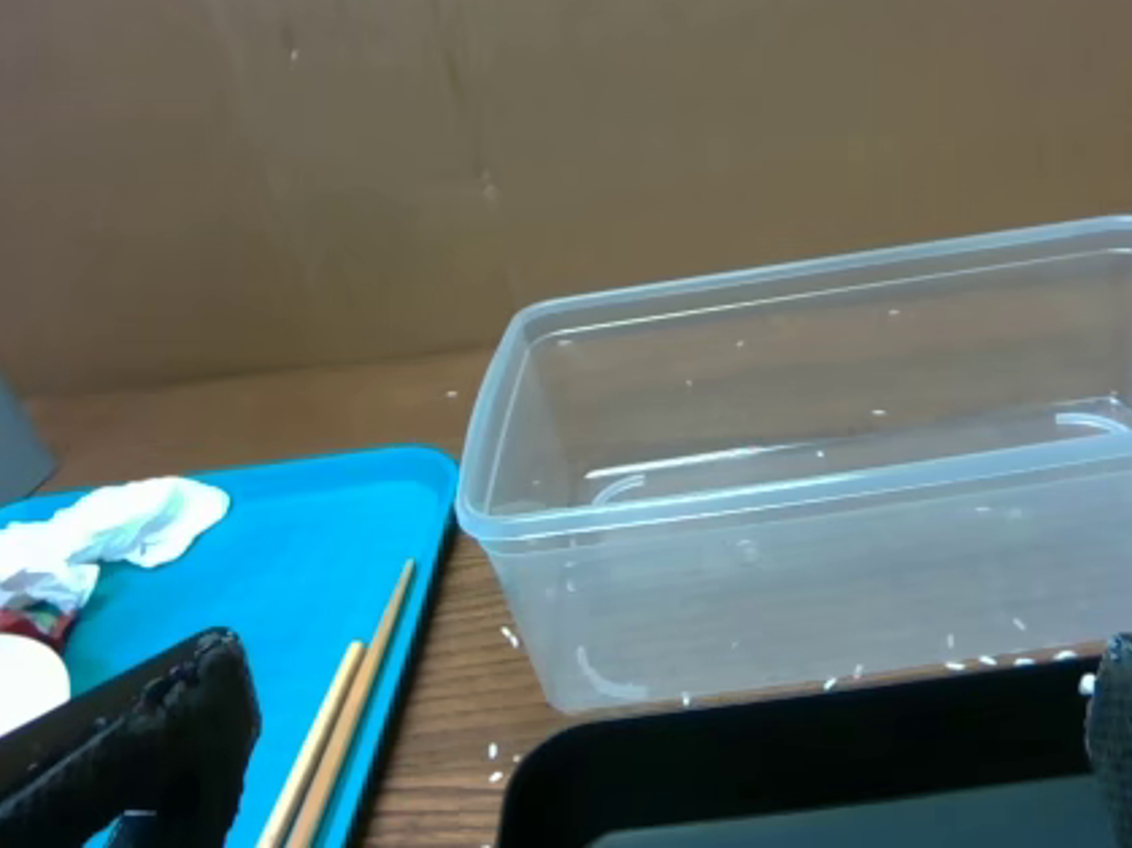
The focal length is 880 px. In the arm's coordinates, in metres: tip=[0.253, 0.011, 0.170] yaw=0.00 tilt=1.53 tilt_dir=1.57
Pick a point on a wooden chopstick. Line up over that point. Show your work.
Wooden chopstick: at (360, 690)
Going straight down, the gripper lands: below the image
Gap right in the image ≈ -0.150 m
Gap up in the image ≈ 0.179 m
Image right, in the arm's axes = (cos(yaw), sin(yaw)) = (cos(0.00), sin(0.00)) = (1.000, 0.000)
Image up, in the arm's axes = (-sin(yaw), cos(yaw)) = (0.000, 1.000)
Move = gap right * image right + gap up * image up = -0.150 * (1.000, 0.000) + 0.179 * (0.000, 1.000) = (-0.150, 0.179) m
New position = tip + move = (0.253, 0.011) + (-0.150, 0.179) = (0.103, 0.190) m
Distance to move = sqrt((-0.150)^2 + 0.179^2) = 0.234 m
Lined up already (within 0.02 m)? 0.234 >= 0.02, so no
